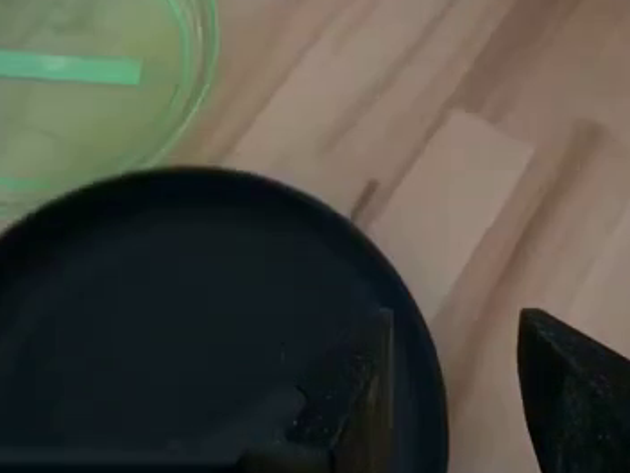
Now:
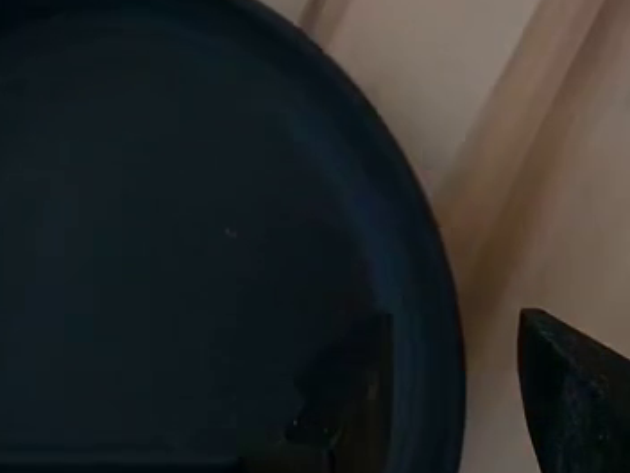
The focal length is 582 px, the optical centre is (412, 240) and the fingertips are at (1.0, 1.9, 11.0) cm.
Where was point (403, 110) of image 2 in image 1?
[408, 272]
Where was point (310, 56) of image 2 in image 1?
[351, 232]
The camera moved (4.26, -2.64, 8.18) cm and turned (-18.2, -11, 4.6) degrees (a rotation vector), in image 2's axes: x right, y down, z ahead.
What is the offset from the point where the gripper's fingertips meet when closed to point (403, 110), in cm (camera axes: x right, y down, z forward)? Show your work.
In image 1: (408, 272)
Lens distortion: small
With the camera's turn undone = (408, 272) rotated by (18.2, 11, -4.6) degrees = (519, 77)
Disparity in x = 519 - 403 = 116 px
Pixels from centre = 519 - 412 = 107 px
Depth = (focal length * move right - pixels from centre * move ahead) / disparity = (582 * 4.26 - 107 * 8.18) / 116 = (2479.32 - 875.26) / 116 = 1604.06 / 116 = 13.8 cm
Right of the camera = (x - centre x) * depth / focal length = (403 - 412) * 13.8 / 582 = -0.2 cm
Down from the camera = (y - centre y) * depth / focal length = (110 - 240) * 13.8 / 582 = -3.1 cm
From the fingertips = (right, down, depth) - fingertips = (-0.2, -3.1, 13.8) - (1.0, 1.9, 11.0) = (-1.2, -5.0, 2.8) cm
Between the fingers? no
